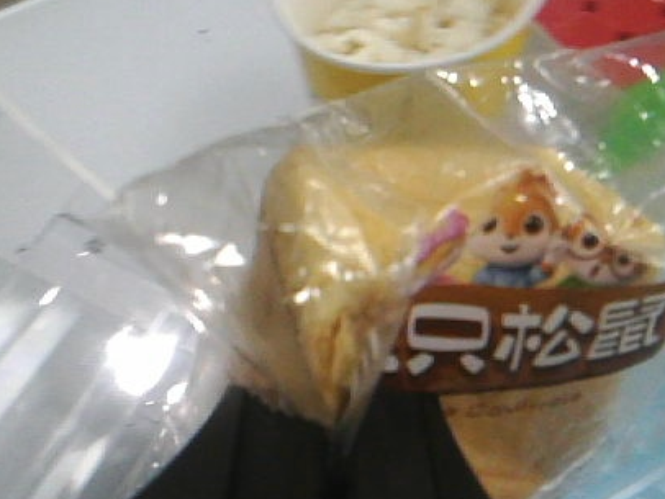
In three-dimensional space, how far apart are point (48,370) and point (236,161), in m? 0.382 meters.
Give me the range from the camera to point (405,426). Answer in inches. 4.1 inches.
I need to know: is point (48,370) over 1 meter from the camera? No.
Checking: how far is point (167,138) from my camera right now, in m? 0.562 meters.
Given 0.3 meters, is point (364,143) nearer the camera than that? Yes.
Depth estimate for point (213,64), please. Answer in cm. 59.2 centimeters.
